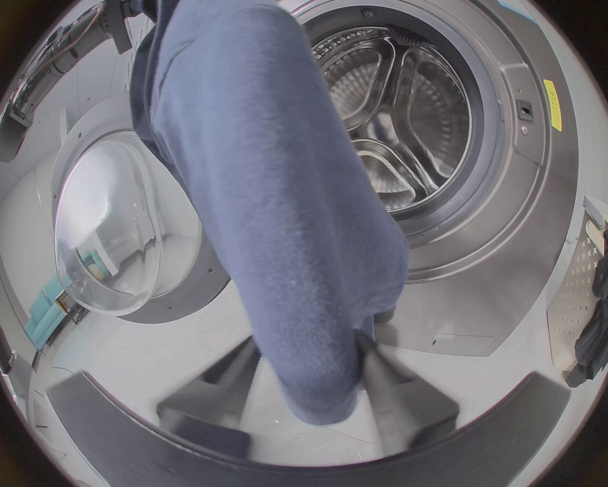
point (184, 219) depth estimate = 226 millimetres
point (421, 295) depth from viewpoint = 216 millimetres
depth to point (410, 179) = 382 millimetres
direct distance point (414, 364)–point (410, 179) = 467 millimetres
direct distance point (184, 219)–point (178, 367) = 557 millimetres
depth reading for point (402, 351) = 316 millimetres
